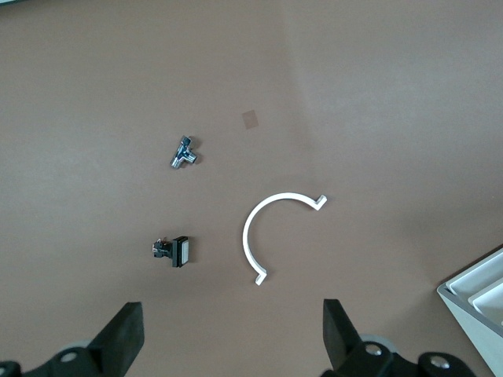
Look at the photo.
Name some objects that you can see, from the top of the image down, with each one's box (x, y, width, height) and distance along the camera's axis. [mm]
white curved plastic handle: [243, 192, 84, 93]; 537 mm
white plastic tray: [446, 248, 57, 54]; 532 mm

